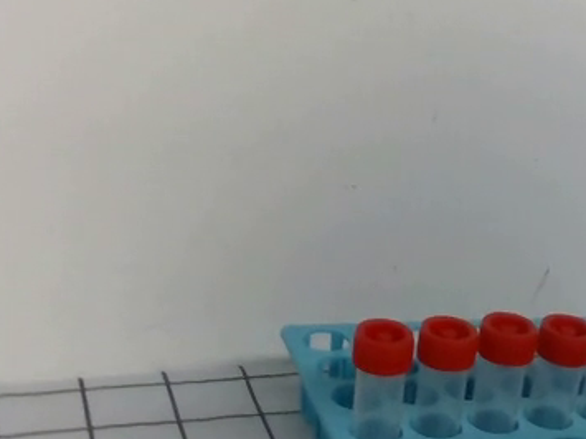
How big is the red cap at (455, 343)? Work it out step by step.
Physical size ≈ 3.0 cm
Endpoints: (418, 343), (477, 343)
Size in the image = 477 − 418 = 59 px
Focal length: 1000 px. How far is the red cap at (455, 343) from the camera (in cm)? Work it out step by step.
Depth = focal length × physical size / size in the image = 1000 × 3.0 / 59 = 50.8 cm
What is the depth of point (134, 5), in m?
0.55
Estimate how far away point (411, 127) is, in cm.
64.3
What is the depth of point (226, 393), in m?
0.66
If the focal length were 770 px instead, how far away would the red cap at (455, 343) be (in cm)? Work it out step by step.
Depth = focal length × physical size / size in the image = 770 × 3.0 / 59 = 39.2 cm
